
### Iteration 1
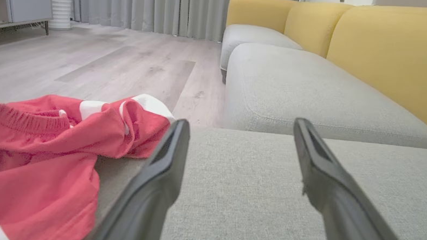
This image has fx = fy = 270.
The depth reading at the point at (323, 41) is 164.6 cm.

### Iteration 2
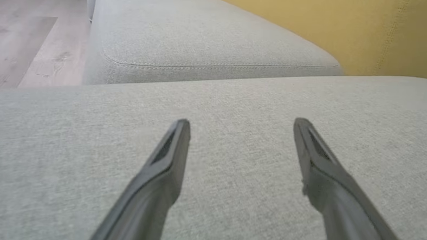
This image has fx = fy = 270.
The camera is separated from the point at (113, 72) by 44.2 cm.

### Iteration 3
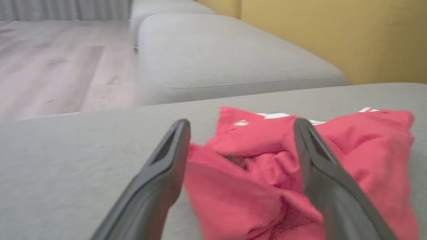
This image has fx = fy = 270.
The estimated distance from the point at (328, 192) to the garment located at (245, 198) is 11.1 cm.

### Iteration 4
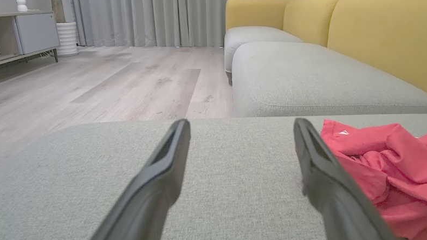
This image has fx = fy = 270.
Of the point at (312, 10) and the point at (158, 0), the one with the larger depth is the point at (158, 0).
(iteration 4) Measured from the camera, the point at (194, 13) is 353.0 cm away.
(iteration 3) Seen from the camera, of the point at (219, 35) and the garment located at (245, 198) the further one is the point at (219, 35).
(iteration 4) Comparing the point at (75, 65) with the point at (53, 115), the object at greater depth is the point at (75, 65).
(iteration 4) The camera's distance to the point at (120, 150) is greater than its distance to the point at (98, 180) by 6.8 cm.
